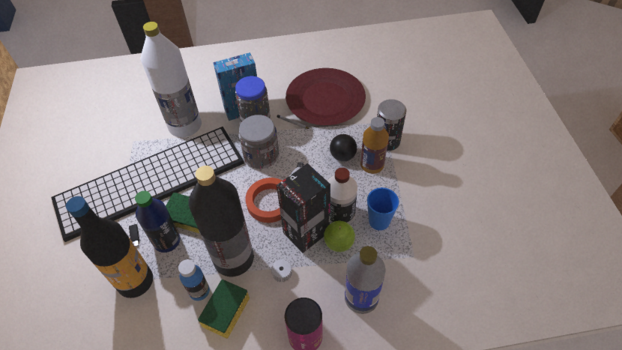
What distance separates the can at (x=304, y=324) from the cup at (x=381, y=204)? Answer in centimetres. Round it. 35
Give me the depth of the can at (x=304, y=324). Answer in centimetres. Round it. 84
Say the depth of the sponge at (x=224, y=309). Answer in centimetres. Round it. 94
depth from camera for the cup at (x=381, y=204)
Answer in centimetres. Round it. 108
